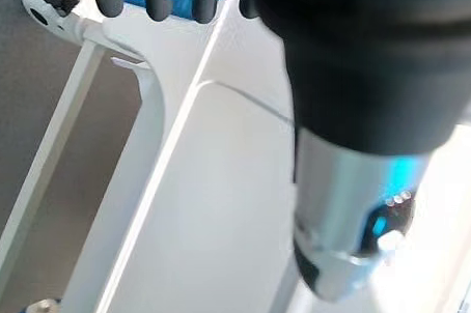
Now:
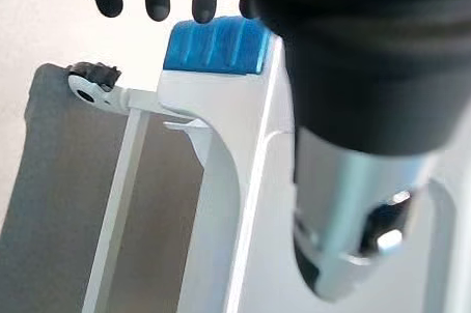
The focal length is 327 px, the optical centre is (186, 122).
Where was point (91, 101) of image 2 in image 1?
[44, 23]
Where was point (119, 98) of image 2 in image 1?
[74, 27]
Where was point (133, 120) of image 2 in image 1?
[85, 52]
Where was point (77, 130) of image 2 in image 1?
[25, 49]
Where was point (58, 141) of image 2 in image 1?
[3, 57]
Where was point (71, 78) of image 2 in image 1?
out of view
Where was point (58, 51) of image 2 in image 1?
out of view
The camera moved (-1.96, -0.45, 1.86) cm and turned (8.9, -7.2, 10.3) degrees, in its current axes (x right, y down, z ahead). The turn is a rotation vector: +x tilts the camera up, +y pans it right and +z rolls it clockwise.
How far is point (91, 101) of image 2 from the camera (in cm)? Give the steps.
Match in image 1: (44, 23)
Lens distortion: small
With the camera's turn undone = (44, 23) rotated by (-8.9, 7.2, -10.3) degrees = (84, 101)
Parallax in x = 84 - 91 = -7 px, too small to triangulate
Depth by eye ~ 64.3 cm
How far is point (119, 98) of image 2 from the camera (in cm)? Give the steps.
Match in image 1: (74, 27)
Lens distortion: small
With the camera's turn undone = (74, 27) rotated by (-8.9, 7.2, -10.3) degrees = (111, 99)
Parallax in x = 111 - 119 = -8 px, too small to triangulate
Depth by eye ~ 60.1 cm
